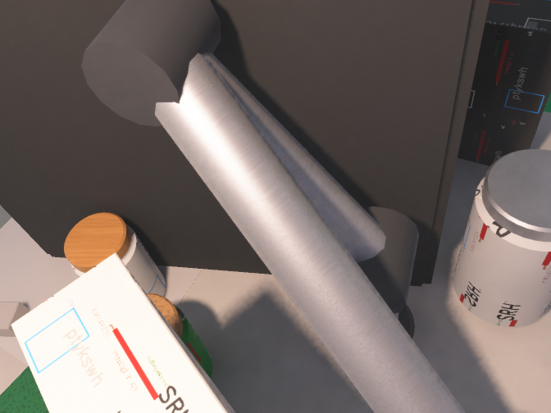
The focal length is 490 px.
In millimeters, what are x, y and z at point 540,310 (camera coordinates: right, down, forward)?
(223, 88, 430)

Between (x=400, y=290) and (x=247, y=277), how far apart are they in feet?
0.742

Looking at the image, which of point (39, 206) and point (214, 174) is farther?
point (39, 206)

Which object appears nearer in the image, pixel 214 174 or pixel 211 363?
pixel 214 174

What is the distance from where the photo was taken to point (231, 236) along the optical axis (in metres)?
0.470

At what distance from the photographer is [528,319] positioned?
43.6cm

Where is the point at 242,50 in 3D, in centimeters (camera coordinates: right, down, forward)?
(-2.0, -9.4, 29.6)

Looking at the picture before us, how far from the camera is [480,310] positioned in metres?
0.444

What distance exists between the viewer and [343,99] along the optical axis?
0.315 meters

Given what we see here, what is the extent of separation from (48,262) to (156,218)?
7.66 inches

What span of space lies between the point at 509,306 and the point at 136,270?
0.326 meters

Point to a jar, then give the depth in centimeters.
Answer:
(526, 234), 34.7 centimeters

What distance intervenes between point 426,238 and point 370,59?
0.187m

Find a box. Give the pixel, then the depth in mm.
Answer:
(515, 74), 464 mm

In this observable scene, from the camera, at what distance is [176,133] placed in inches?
9.75

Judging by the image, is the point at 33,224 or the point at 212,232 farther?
the point at 33,224

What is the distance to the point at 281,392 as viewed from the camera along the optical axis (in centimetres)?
44.3

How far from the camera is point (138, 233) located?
49.6cm

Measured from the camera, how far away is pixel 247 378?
455 mm
